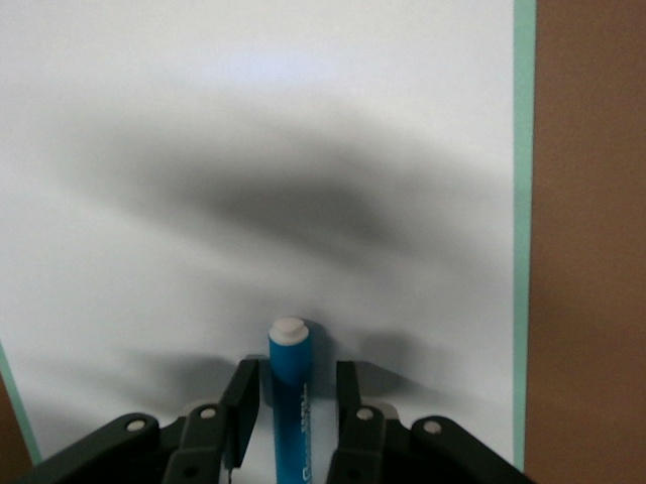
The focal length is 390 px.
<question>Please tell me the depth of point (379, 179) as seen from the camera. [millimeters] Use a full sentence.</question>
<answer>Seen from the camera, point (379, 179) lies at a depth of 144 mm.</answer>
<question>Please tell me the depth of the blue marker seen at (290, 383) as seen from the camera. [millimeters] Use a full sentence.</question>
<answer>Seen from the camera, the blue marker seen at (290, 383) lies at a depth of 150 mm.</answer>
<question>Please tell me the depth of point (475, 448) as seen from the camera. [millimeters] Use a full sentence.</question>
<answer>Seen from the camera, point (475, 448) lies at a depth of 101 mm.</answer>
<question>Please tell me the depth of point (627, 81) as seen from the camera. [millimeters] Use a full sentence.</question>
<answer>Seen from the camera, point (627, 81) lies at a depth of 137 mm.</answer>
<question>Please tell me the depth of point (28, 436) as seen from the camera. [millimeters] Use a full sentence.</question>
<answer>Seen from the camera, point (28, 436) lies at a depth of 173 mm.</answer>
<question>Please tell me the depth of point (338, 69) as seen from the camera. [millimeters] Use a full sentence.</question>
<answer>Seen from the camera, point (338, 69) lies at a depth of 135 mm.</answer>
